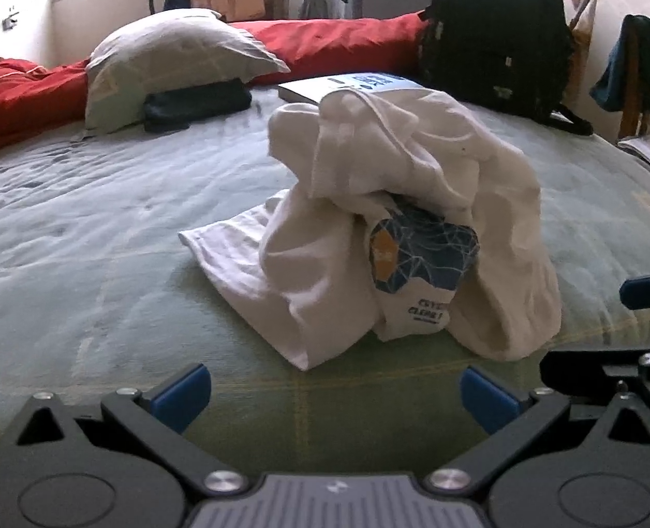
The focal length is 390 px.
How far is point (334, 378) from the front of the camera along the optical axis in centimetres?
23.2

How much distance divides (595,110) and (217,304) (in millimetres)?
2150

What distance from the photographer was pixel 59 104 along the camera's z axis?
2.336 feet

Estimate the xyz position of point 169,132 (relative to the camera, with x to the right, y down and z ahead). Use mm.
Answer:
(-272, -230, 609)

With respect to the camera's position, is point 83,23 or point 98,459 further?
point 83,23

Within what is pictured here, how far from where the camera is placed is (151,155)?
530 mm

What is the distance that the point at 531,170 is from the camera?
27.4 cm

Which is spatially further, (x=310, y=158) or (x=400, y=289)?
(x=310, y=158)

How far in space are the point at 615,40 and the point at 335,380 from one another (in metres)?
2.128

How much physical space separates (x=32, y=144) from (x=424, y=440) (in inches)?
37.15

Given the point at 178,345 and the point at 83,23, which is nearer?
the point at 178,345

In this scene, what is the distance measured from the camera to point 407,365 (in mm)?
240

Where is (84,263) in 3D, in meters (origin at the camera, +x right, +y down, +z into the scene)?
(-0.227, -0.002, 0.314)

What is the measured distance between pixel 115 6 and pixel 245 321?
264.6 cm

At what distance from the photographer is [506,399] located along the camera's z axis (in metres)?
0.098

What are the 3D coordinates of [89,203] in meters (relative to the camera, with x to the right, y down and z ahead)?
(-0.291, -0.076, 0.409)

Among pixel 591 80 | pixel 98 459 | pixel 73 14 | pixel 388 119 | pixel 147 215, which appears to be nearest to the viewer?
pixel 98 459

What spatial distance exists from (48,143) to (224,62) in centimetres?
41.8

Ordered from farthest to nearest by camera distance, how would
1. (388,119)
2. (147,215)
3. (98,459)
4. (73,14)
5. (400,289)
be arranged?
(73,14) > (147,215) > (388,119) > (400,289) > (98,459)

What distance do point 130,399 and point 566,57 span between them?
983 mm

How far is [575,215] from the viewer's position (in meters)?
0.387

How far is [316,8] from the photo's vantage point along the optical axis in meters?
1.805

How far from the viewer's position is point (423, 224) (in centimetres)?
24.7
